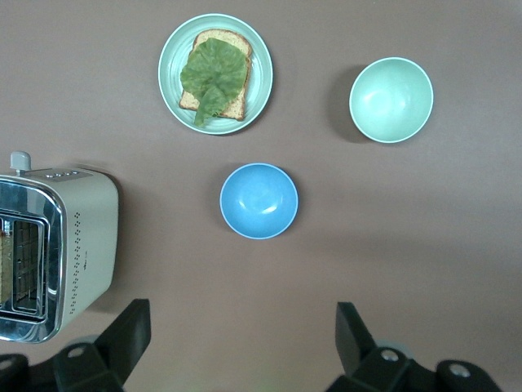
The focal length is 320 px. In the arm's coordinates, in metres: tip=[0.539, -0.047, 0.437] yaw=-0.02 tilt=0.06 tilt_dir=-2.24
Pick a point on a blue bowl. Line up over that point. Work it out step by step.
Blue bowl: at (258, 200)
Where the gripper would land: (266, 201)
Error right in the image ≈ -0.016 m
Error up in the image ≈ 0.001 m
Image right, in the arm's axes = (cos(yaw), sin(yaw)) = (cos(-0.02), sin(-0.02)) = (1.000, -0.020)
Image up, in the arm's axes = (-sin(yaw), cos(yaw)) = (0.020, 1.000)
Move = error right · image right + error up · image up = -0.016 · (1.000, -0.020) + 0.001 · (0.020, 1.000) = (-0.016, 0.001) m
Goal = tip + move = (0.539, -0.047) + (-0.016, 0.001) = (0.523, -0.046) m
Length of the move = √((-0.016)² + 0.001²) = 0.016 m
Already lined up (within 0.02 m)? 0.016 < 0.02, so yes
